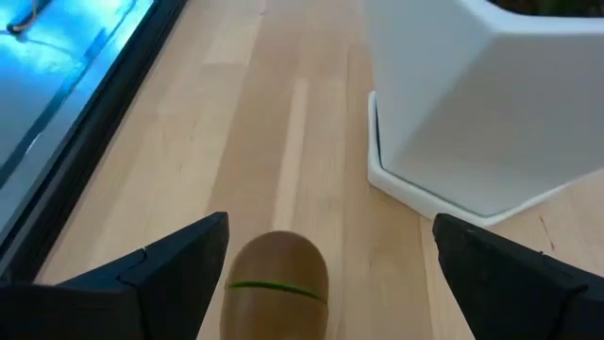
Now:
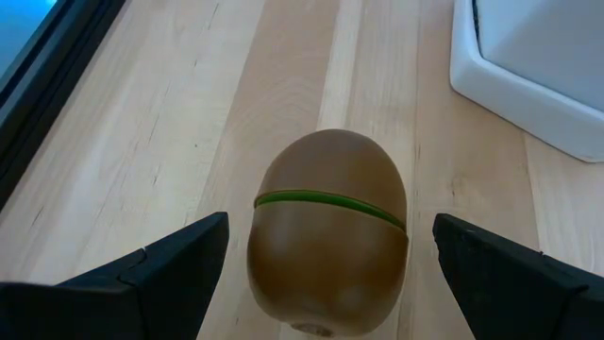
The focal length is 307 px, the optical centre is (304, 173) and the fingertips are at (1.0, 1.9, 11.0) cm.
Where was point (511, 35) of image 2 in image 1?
[395, 157]
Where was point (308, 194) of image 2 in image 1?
[259, 280]
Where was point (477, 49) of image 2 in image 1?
[378, 161]
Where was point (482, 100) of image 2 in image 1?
[390, 193]
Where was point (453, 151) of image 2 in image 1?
[370, 232]
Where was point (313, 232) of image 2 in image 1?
[263, 306]
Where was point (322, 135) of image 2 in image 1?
[271, 235]
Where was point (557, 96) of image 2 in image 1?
[430, 196]
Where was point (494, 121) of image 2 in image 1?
[399, 207]
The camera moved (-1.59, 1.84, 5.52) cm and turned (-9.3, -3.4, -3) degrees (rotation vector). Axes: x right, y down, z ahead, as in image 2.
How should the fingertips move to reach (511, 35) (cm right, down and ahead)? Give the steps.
Match in image 1: (395, 157)
Lens distortion: small
With the camera's turn undone = (395, 157) rotated by (9.3, 3.4, 3) degrees = (419, 111)
Shift in x = 419 - 511 = -92 px
Pixels from centre = 419 - 304 = 115 px
Depth = (focal length * move right - pixels from centre * move ahead) / shift = (307 * (-1.59) - 115 * 5.52) / (-92) = (-488.13 - 634.8) / (-92) = -1122.93 / (-92) = 12.2 cm
Right of the camera ~ 8.4 cm
Down from the camera ~ -5.6 cm
Offset = (right, down, depth) - fingertips = (8.4, -5.6, 12.2) - (1.0, 1.9, 11.0) = (7.4, -7.5, 1.2) cm
If I closed now, would that point be between the fingertips? no
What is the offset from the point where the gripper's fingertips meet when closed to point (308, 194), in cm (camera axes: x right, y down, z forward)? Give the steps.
Match in image 1: (259, 280)
Lens distortion: small
With the camera's turn undone = (259, 280) rotated by (9.3, 3.4, 3) degrees = (275, 224)
Shift in x = 275 - 308 = -33 px
Pixels from centre = 275 - 304 = -29 px
Depth = (focal length * move right - pixels from centre * move ahead) / shift = (307 * (-1.59) - (-29) * 5.52) / (-33) = (-488.13 - (-160.08)) / (-33) = -328.05 / (-33) = 9.9 cm
Right of the camera = (x - centre x) * depth / focal length = (308 - 304) * 9.9 / 307 = 0.1 cm
Down from the camera = (y - centre y) * depth / focal length = (194 - 173) * 9.9 / 307 = 0.7 cm
Offset = (right, down, depth) - fingertips = (0.1, 0.7, 9.9) - (1.0, 1.9, 11.0) = (-0.9, -1.2, -1.1) cm
If I closed now, would that point be between the fingertips? maybe
